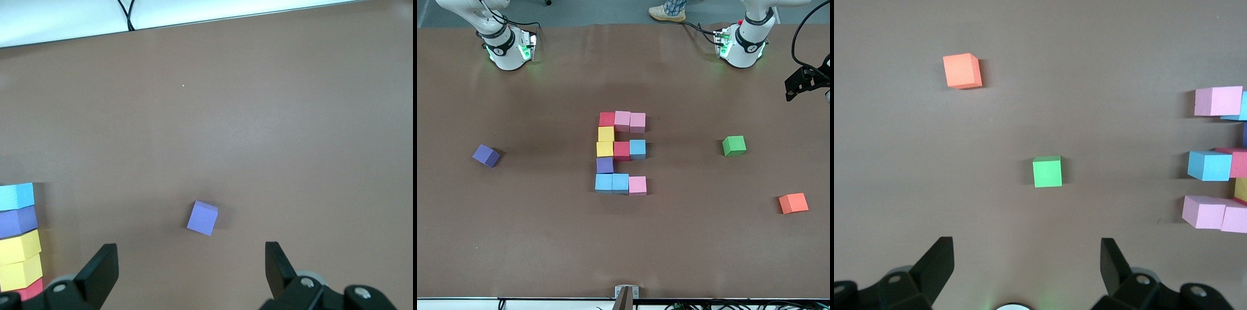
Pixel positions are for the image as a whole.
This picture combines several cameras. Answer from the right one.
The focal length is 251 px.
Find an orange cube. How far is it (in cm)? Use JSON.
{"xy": [962, 71], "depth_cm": 52.9}
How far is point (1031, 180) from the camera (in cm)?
63.2
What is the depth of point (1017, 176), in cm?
63.1
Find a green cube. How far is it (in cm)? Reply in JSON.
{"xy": [1047, 170], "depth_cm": 56.4}
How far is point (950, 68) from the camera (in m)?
0.53
